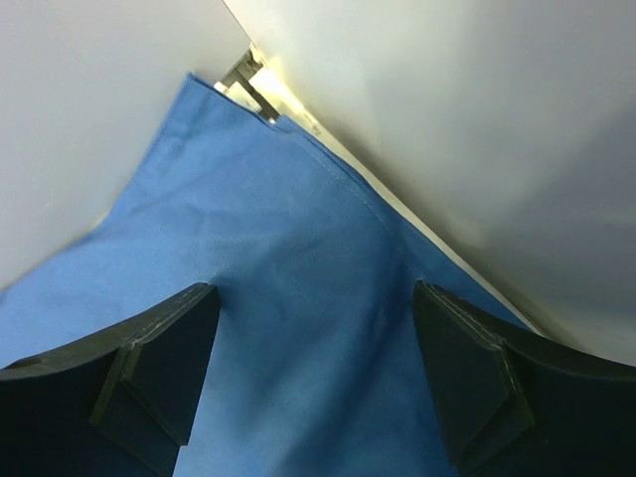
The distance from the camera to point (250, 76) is 0.194 meters.
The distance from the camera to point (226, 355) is 0.154 meters.
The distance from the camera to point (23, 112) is 0.147 meters.
